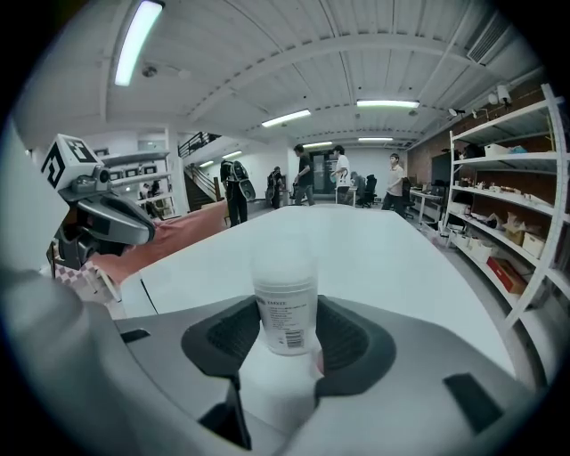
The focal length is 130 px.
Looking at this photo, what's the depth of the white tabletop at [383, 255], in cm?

23.6

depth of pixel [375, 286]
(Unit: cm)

16.3

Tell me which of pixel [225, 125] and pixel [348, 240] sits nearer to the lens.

pixel [348, 240]

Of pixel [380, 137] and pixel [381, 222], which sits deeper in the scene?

pixel [380, 137]

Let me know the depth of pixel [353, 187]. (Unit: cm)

365.0

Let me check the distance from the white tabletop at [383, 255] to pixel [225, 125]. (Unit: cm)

504.8

